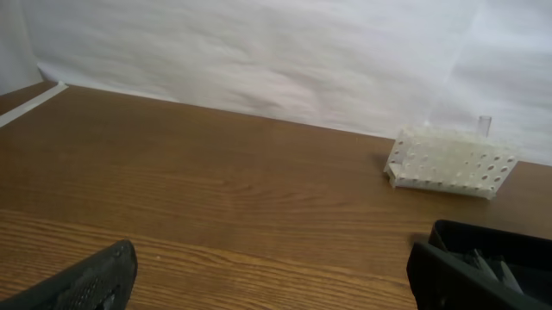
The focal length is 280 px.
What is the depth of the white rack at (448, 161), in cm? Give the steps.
Physical span ≈ 10.0 cm
Edge pixels: (447, 191), (454, 131)
Apparent span = √((454 - 447)² + (191 - 131)²) = 60 px
Depth = focal length × physical span / apparent span = 280 × 10.0 / 60 = 46.7 cm
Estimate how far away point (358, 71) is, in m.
0.57
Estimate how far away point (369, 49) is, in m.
0.55
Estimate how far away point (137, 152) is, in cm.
44.3
